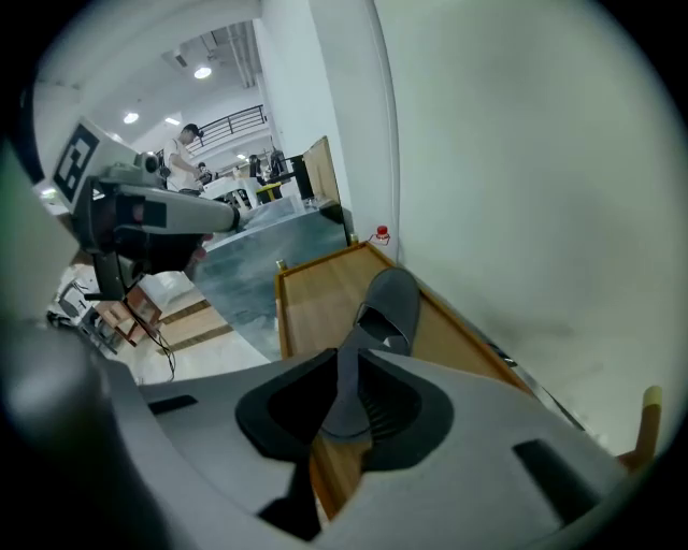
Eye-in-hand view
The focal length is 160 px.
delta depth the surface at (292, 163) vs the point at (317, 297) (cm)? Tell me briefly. 17.2cm behind.
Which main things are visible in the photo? Grey slippers, a wooden rack or tray, gripper jaws, a robotic device, a person and a railing.
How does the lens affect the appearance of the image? Wide-angle distortion with dark, vignetted corners.
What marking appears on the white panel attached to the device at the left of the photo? It bears a black-and-white square marker pattern resembling a fiducial tag.
